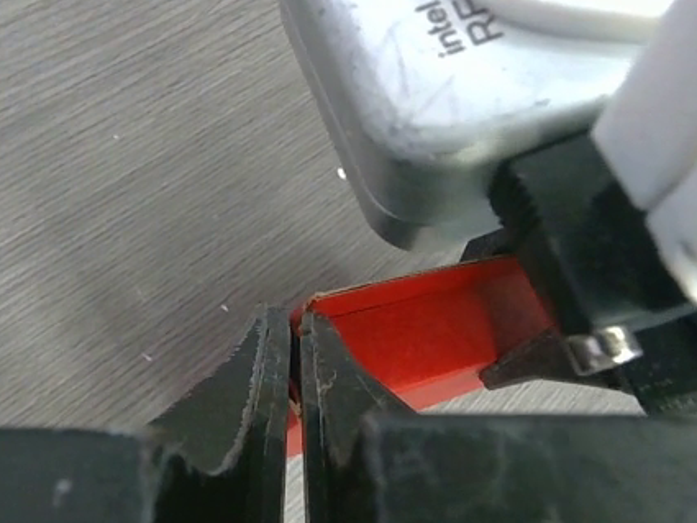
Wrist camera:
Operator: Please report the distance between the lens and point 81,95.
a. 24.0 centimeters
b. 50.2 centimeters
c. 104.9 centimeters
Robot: a
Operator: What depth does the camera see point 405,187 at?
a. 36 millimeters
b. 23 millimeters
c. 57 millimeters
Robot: c
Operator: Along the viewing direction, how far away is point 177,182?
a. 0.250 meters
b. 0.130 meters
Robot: a
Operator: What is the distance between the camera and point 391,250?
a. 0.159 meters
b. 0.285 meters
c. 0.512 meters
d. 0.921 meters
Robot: b
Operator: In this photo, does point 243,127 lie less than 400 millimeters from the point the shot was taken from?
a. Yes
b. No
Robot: a
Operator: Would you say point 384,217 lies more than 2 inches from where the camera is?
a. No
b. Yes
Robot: b
